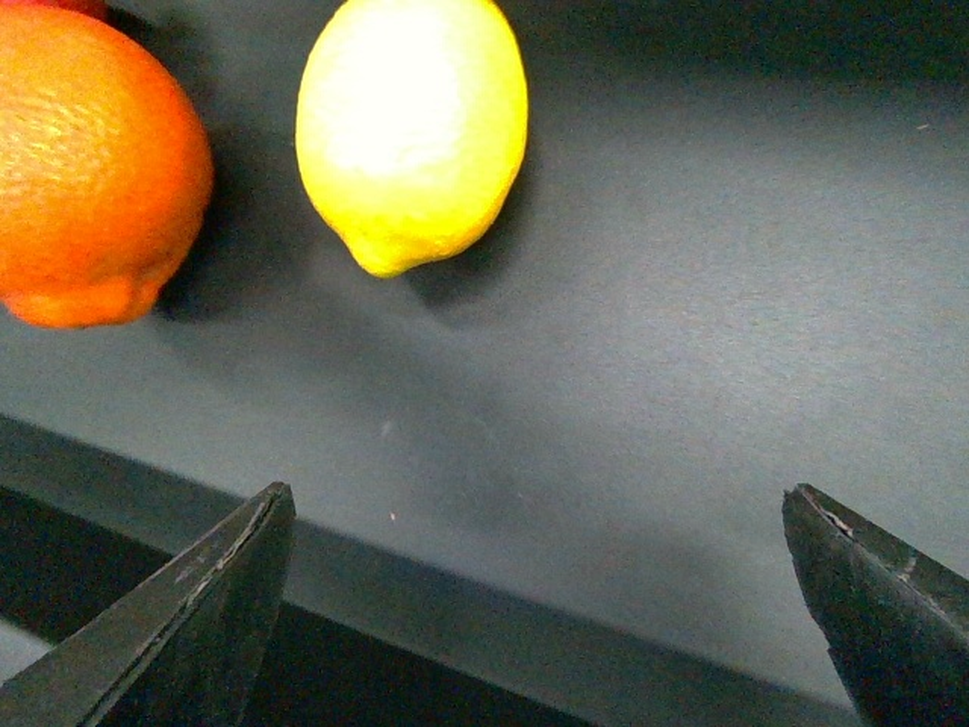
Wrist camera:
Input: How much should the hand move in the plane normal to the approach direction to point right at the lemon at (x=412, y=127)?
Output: Left 2.5 centimetres and up 4.8 centimetres
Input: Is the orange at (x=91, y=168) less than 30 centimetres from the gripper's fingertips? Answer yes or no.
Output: Yes
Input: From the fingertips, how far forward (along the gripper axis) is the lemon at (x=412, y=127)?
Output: About 7.6 centimetres
